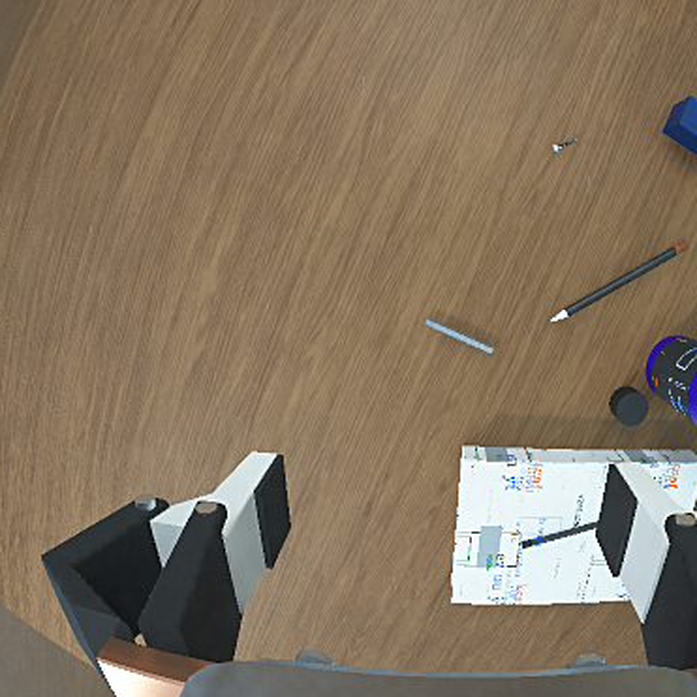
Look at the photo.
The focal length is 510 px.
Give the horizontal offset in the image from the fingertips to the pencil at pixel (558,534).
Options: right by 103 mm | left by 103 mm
right by 103 mm
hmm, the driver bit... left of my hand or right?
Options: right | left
right
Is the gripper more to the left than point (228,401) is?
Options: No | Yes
No
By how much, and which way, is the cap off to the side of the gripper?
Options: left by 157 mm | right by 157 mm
right by 157 mm
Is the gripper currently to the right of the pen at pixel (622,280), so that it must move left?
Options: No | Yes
No
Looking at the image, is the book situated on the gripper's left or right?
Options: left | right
right
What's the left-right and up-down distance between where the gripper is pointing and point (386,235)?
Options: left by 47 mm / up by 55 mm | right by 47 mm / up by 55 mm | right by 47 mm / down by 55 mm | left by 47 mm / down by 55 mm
left by 47 mm / up by 55 mm
